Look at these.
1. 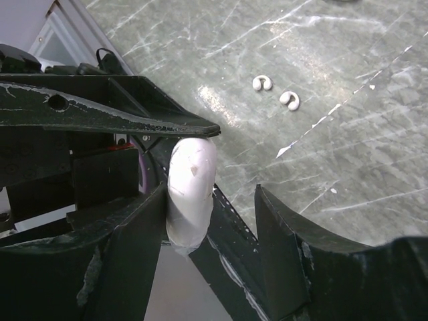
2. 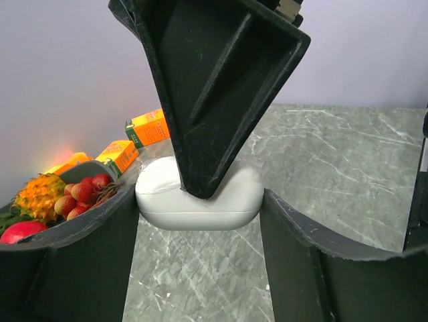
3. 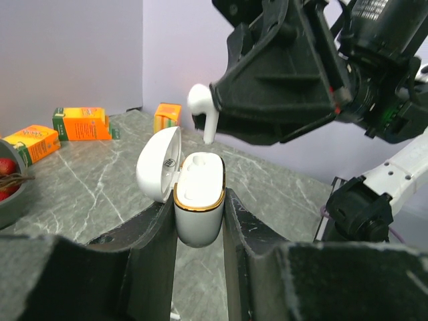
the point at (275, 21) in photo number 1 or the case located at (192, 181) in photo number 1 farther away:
the point at (275, 21) in photo number 1
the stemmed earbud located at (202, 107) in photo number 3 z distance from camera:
0.129 m
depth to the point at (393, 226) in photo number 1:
0.329 m
